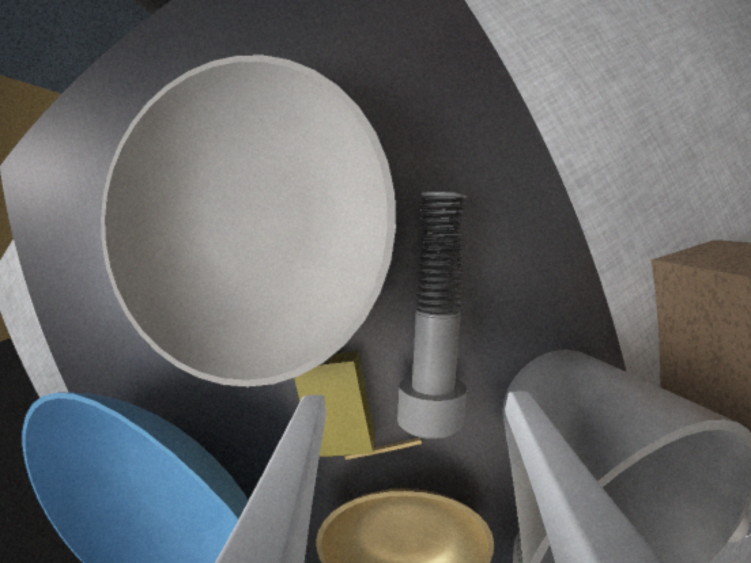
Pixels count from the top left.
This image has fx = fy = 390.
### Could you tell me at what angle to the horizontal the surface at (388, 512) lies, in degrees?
0

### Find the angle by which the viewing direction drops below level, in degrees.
80

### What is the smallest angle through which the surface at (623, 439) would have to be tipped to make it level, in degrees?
83

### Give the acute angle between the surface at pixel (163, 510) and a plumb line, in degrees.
89

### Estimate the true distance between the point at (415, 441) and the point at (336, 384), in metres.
0.05

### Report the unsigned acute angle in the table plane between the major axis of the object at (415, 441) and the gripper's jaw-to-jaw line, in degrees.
18

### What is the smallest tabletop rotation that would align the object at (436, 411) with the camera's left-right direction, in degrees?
88

